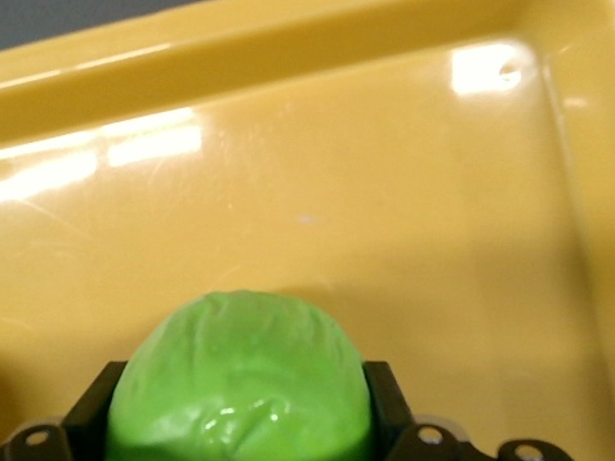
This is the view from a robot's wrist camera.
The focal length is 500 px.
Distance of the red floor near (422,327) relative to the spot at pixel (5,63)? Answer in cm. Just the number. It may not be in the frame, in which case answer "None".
None

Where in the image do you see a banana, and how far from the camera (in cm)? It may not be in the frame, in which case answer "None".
None

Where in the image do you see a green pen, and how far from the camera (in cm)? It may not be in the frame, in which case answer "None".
None

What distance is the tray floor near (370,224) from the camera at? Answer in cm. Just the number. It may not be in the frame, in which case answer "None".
19.2

